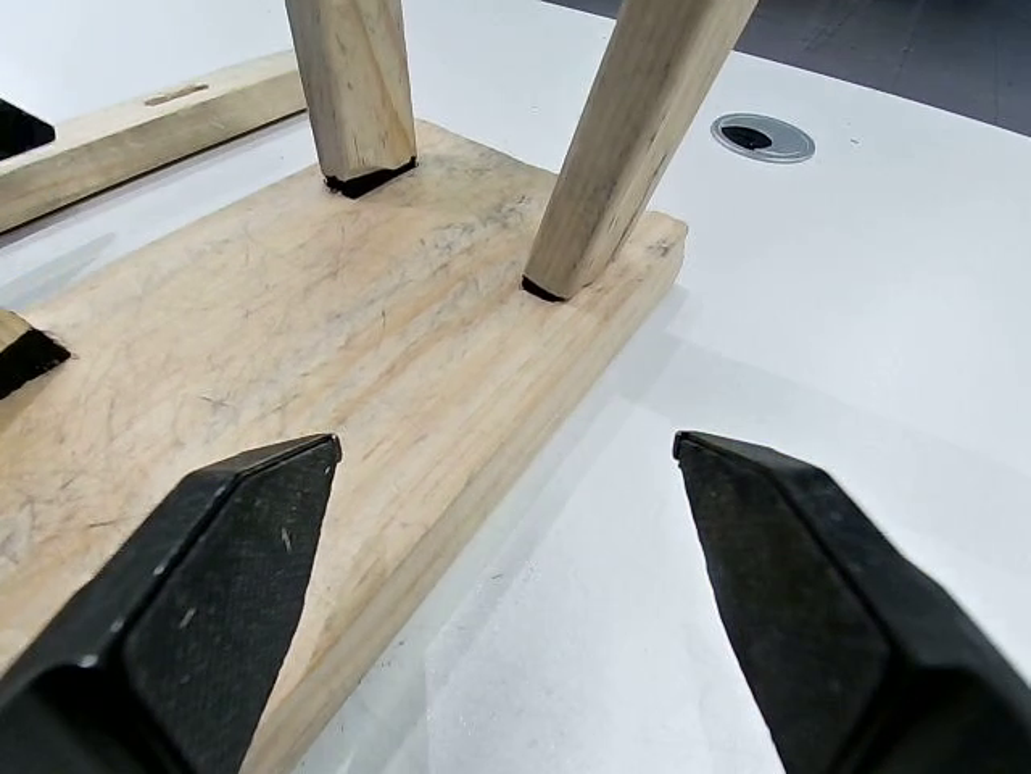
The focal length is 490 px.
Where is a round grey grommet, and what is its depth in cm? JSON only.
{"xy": [764, 137], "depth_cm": 28.9}
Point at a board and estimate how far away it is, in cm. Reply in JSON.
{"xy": [374, 321], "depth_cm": 15.9}
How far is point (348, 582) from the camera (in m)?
0.11
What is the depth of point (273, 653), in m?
0.07
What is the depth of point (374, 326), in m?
0.16
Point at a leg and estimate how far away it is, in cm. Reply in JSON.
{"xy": [667, 52], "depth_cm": 12.3}
